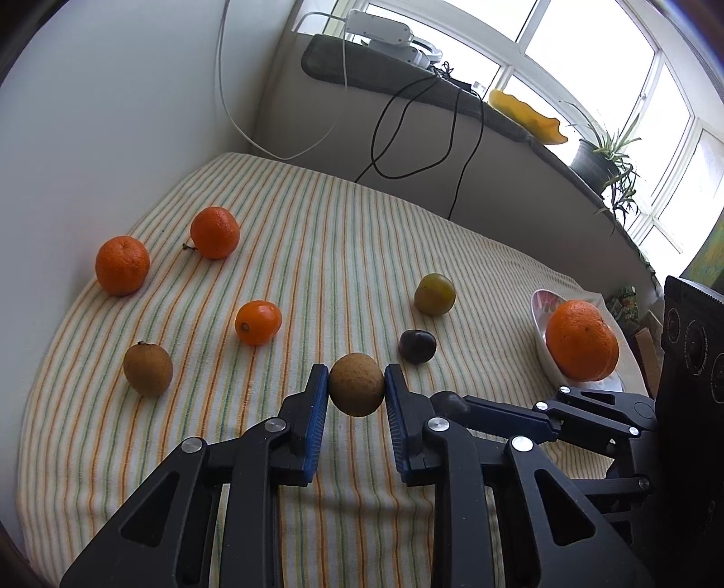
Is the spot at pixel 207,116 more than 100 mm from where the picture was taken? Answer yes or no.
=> yes
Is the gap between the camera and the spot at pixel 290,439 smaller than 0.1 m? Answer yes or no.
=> yes
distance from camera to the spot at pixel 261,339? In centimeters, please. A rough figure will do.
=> about 14 cm
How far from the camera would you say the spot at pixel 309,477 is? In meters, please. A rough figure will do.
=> about 0.07 m
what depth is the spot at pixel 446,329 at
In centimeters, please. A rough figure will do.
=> about 22 cm
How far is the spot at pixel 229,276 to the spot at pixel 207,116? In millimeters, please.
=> about 203 mm
